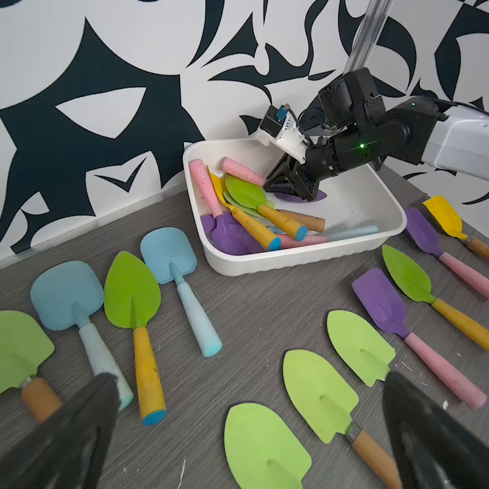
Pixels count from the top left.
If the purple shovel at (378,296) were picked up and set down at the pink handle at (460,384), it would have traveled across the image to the right.
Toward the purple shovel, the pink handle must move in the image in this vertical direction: up.
